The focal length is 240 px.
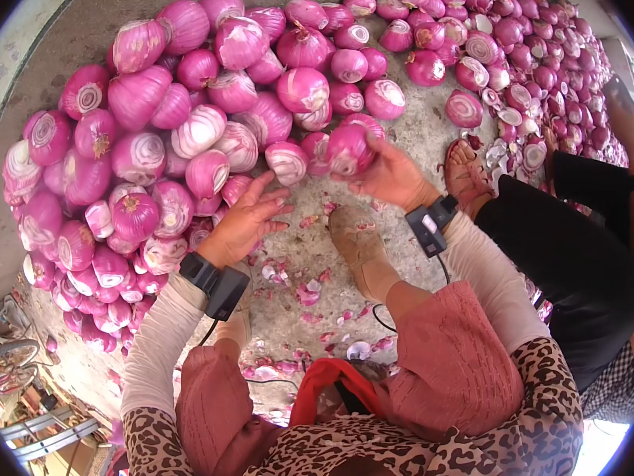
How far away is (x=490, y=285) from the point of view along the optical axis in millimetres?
270

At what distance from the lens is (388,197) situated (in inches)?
13.98

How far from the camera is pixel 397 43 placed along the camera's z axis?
354 mm

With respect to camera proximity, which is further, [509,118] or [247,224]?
[509,118]

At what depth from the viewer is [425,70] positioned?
0.36 meters

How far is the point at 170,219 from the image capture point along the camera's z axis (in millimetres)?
314

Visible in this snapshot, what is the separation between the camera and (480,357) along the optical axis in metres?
0.16

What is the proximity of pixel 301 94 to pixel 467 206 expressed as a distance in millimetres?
408

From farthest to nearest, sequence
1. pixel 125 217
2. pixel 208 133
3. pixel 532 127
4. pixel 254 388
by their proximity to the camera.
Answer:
pixel 254 388 → pixel 532 127 → pixel 208 133 → pixel 125 217

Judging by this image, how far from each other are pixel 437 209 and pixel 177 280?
36.4 cm

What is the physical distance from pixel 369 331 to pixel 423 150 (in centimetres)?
46.2

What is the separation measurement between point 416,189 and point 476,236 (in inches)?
4.39

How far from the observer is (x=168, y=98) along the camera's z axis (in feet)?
0.75

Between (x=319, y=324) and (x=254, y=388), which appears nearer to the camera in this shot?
(x=319, y=324)

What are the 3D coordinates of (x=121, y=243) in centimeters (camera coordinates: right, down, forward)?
(-32.3, 1.1, 30.7)

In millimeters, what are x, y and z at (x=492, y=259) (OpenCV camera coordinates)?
(241, 31, 270)

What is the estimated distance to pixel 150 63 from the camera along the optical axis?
0.581ft

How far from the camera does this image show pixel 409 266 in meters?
0.55

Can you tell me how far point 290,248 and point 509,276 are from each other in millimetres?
413

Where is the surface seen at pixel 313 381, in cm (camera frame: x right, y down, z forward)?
(-0.5, 24.2, 35.9)

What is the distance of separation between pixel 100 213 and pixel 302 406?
43.3cm

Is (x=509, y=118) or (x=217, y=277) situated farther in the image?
(x=509, y=118)

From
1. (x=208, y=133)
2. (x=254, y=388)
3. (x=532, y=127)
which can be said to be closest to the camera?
(x=208, y=133)
